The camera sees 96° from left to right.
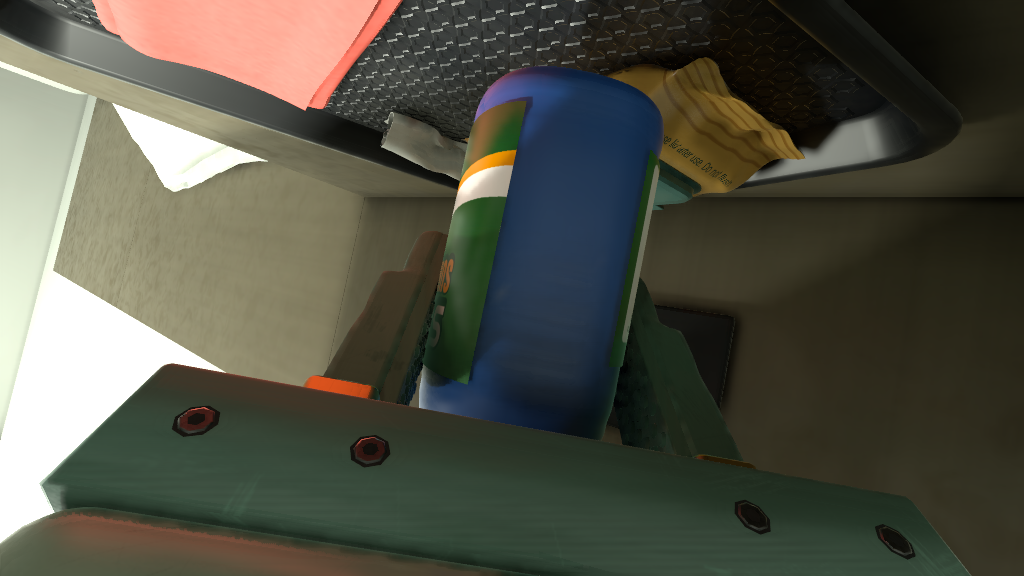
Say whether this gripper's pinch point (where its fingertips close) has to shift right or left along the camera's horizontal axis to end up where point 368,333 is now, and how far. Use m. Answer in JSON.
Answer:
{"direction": "left", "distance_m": 0.034}

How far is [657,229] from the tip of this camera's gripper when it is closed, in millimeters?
230

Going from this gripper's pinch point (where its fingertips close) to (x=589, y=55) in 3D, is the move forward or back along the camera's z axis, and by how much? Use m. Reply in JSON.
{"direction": "forward", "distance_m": 0.031}

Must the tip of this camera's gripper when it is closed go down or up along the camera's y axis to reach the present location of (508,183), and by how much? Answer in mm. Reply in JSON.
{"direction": "up", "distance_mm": 19}

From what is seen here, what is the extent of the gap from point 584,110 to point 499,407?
66 mm

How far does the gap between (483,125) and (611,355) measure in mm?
61

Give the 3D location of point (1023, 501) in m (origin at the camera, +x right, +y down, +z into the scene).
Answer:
(0.243, 0.101, 0.221)

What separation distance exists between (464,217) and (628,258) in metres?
0.04

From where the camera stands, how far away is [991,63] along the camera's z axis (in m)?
0.15

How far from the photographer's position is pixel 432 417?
64mm

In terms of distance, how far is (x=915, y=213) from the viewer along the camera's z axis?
10.34 inches

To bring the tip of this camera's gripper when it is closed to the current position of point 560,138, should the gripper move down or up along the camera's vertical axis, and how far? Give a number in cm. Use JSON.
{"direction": "up", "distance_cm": 2.9}

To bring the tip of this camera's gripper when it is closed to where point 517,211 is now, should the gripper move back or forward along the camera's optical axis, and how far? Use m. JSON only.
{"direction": "back", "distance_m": 0.053}

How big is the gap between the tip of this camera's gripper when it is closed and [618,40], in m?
0.10

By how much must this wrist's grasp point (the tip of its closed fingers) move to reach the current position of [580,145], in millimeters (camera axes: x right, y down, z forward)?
(9, -27, -53)

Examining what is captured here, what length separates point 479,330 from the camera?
0.325 ft

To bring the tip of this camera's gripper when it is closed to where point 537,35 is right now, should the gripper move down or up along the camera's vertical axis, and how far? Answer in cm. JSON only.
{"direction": "up", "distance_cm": 9.3}

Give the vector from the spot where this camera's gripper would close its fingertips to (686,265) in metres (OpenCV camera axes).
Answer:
(0.120, -0.013, 0.183)

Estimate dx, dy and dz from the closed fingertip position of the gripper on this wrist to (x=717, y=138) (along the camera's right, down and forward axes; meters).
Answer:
(0.079, -0.058, 0.039)

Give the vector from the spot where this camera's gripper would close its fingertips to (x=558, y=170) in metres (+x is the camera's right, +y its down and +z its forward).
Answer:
(0.005, -0.022, -0.054)
